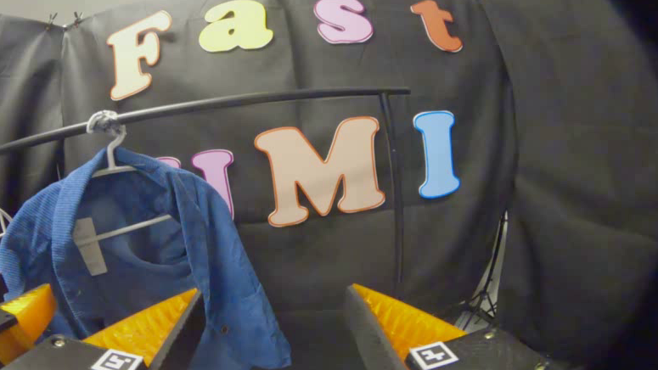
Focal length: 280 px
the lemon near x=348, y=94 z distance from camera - Not in frame.
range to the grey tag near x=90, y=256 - 218 mm.
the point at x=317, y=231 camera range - 788 mm.
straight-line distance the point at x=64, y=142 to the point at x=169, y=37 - 546 mm.
